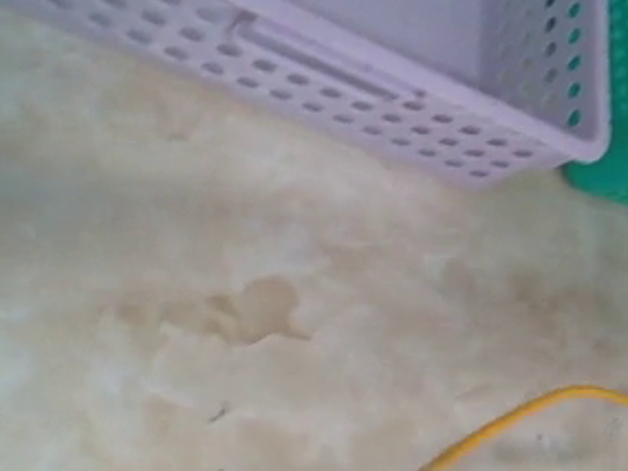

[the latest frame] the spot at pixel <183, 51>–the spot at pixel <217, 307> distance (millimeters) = 98
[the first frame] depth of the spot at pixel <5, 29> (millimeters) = 334
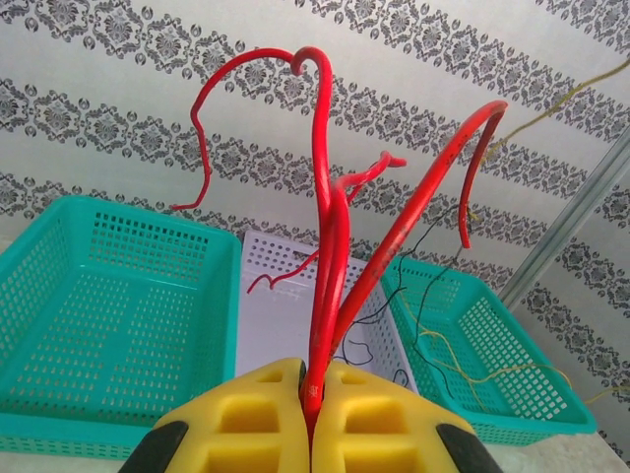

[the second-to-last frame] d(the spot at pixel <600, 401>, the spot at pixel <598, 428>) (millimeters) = 14
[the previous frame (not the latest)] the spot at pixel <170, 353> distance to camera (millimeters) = 327
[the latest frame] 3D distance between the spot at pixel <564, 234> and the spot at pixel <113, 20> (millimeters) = 950
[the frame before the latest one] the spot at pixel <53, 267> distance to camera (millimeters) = 315
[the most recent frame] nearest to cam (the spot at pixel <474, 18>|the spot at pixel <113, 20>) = spot at pixel <113, 20>
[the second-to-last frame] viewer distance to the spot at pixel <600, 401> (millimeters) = 432
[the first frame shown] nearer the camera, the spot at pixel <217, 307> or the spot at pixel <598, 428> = spot at pixel <217, 307>
